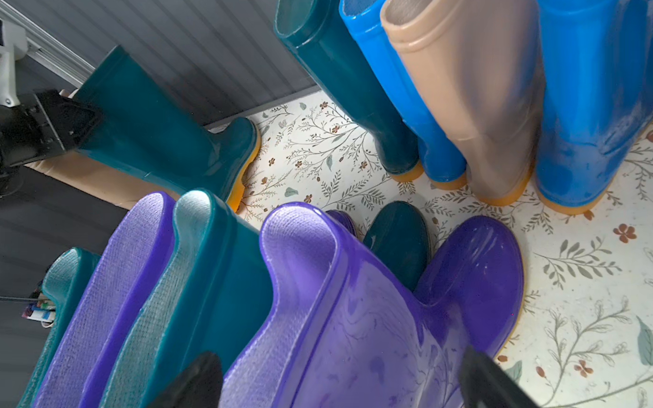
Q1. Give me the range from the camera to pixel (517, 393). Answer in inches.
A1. 3 inches

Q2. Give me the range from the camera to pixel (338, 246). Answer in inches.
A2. 5 inches

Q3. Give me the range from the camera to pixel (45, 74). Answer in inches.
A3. 28 inches

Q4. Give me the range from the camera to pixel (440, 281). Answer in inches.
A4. 12 inches

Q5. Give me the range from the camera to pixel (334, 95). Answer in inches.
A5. 12 inches

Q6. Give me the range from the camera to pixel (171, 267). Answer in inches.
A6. 7 inches

